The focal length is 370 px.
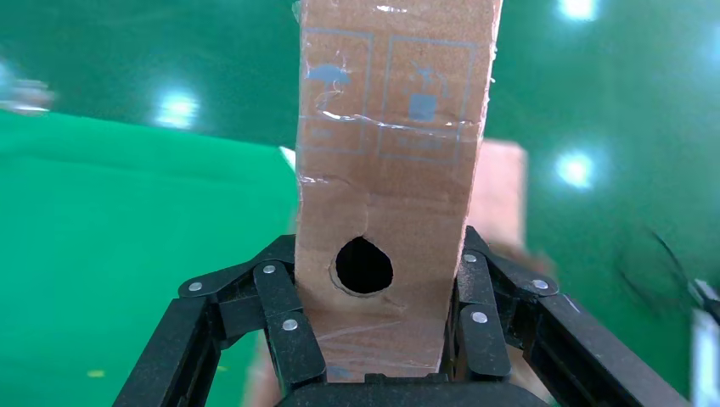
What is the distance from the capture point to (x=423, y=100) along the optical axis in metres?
0.10

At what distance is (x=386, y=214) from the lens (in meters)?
0.11

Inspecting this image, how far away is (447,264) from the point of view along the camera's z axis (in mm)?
111
